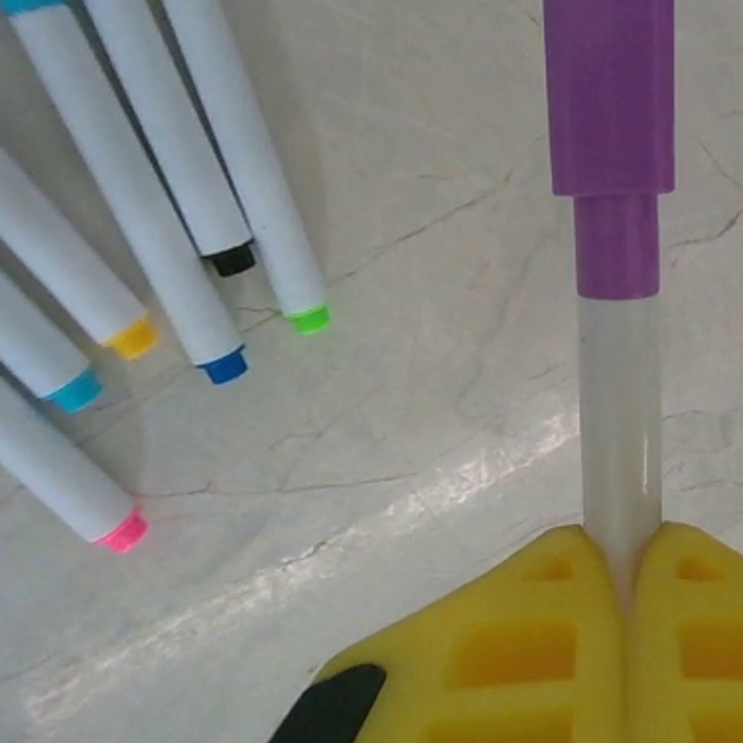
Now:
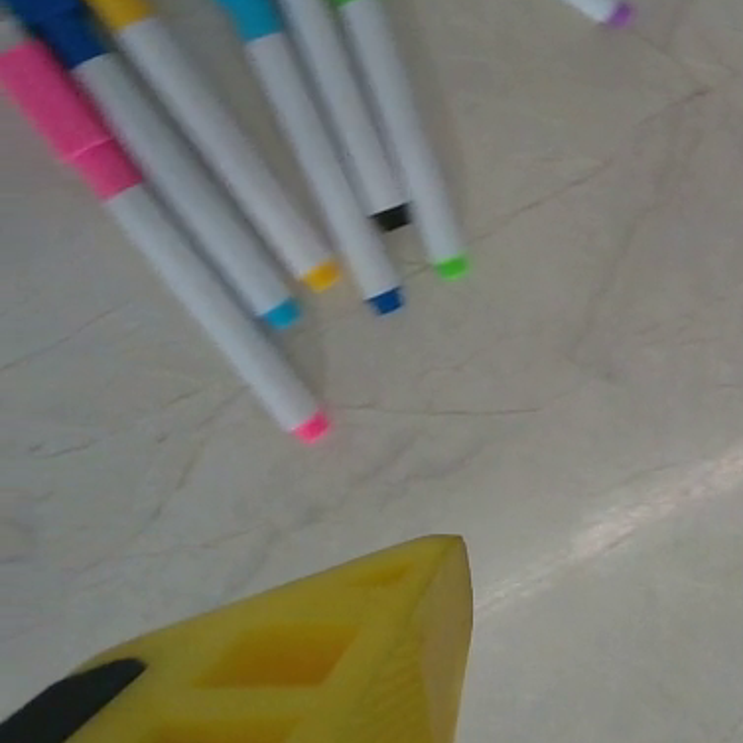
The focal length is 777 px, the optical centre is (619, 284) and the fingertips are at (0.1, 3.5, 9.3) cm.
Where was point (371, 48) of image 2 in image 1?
[197, 36]
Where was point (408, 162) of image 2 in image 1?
[249, 189]
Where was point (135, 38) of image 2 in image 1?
out of view
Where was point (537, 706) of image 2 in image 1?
out of view
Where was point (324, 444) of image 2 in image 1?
[141, 547]
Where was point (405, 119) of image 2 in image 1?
[243, 132]
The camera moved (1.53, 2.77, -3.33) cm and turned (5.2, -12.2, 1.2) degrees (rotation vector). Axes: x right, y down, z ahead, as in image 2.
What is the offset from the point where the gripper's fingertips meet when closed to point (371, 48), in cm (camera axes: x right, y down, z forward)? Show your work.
Same point in image 1: (197, 36)
Lens distortion: small
With the camera's turn undone = (197, 36) rotated by (-5.2, 12.2, -1.2) degrees = (395, 135)
Disparity in y = 135 - 48 = 87 px
Pixels from centre = 135 - 284 = -149 px
Depth = (focal length * move down - pixels from centre * move ahead) / disparity = (777 * 2.77 - (-149) * (-3.33)) / 87 = (2152.29 - 496.17) / 87 = 1656.12 / 87 = 19.0 cm
Right of the camera = (x - centre x) * depth / focal length = (371 - 619) * 19.0 / 777 = -6.1 cm
Down from the camera = (y - centre y) * depth / focal length = (48 - 284) * 19.0 / 777 = -5.8 cm
From the fingertips = (right, down, depth) - fingertips = (-6.1, -5.8, 19.0) - (0.1, 3.5, 9.3) = (-6.2, -9.3, 9.7) cm
If I closed now, would that point be between the fingertips? no
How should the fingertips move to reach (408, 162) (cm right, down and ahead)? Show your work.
Same point in image 1: (249, 189)
Lens distortion: small
With the camera's turn undone = (249, 189) rotated by (-5.2, 12.2, -1.2) degrees = (437, 270)
Disparity in y = 270 - 162 = 108 px
Pixels from centre = 270 - 284 = -14 px
Depth = (focal length * move down - pixels from centre * move ahead) / disparity = (777 * 2.77 - (-14) * (-3.33)) / 108 = (2152.29 - 46.62) / 108 = 2105.67 / 108 = 19.5 cm
Right of the camera = (x - centre x) * depth / focal length = (408 - 619) * 19.5 / 777 = -5.3 cm
Down from the camera = (y - centre y) * depth / focal length = (162 - 284) * 19.5 / 777 = -3.1 cm
From the fingertips = (right, down, depth) - fingertips = (-5.3, -3.1, 19.5) - (0.1, 3.5, 9.3) = (-5.4, -6.6, 10.2) cm
If I closed now, would that point be between the fingertips? no
